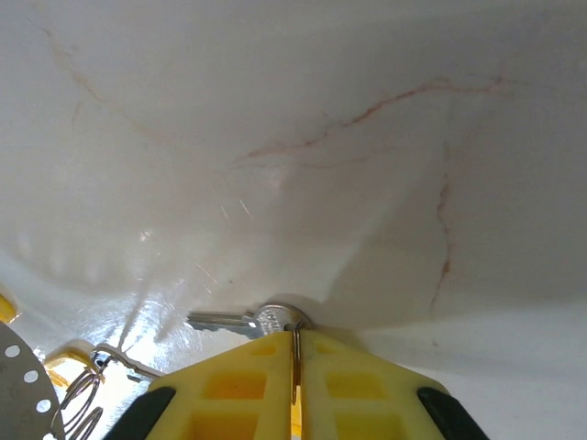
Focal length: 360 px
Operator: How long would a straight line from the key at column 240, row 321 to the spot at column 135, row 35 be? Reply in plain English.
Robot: The Euclidean distance from the key at column 240, row 321 to the spot at column 135, row 35 measures 7.3cm.
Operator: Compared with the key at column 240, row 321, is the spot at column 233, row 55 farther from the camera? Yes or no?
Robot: no
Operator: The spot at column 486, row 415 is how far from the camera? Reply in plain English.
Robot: The spot at column 486, row 415 is at a depth of 9.2cm.
